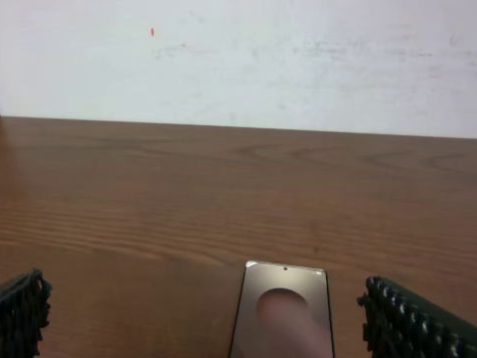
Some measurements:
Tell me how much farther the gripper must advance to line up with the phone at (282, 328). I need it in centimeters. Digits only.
10.8
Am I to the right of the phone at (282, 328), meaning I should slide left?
no
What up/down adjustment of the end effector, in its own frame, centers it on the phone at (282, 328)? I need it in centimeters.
down 14.8
